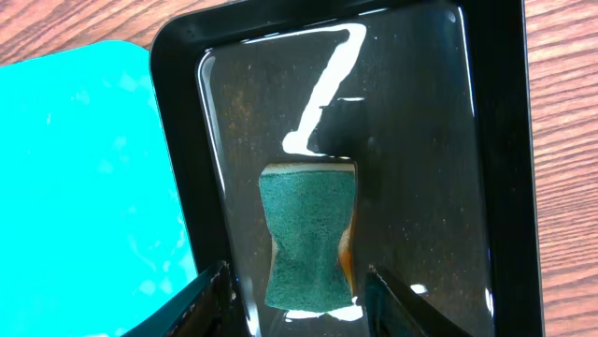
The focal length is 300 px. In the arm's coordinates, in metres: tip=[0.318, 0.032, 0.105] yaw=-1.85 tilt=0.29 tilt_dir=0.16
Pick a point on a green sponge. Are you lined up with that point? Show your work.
Green sponge: at (308, 229)
Spot straight below the gripper: (314, 203)
Error right in the picture ~ -0.004 m
Error up in the picture ~ -0.017 m
Picture right, in the arm's axes = (cos(yaw), sin(yaw)) = (cos(-1.85), sin(-1.85)) = (-0.276, -0.961)
Picture up, in the arm's axes = (-sin(yaw), cos(yaw)) = (0.961, -0.276)
Move = error right * picture right + error up * picture up = -0.004 * (-0.276, -0.961) + (-0.017) * (0.961, -0.276) = (-0.015, 0.009) m
Target = tip + move = (0.318, 0.032) + (-0.015, 0.009) = (0.303, 0.041) m
Length of the move = sqrt((-0.015)**2 + 0.009**2) = 0.017 m
Lined up (within 0.02 m)? 0.017 < 0.02, so yes
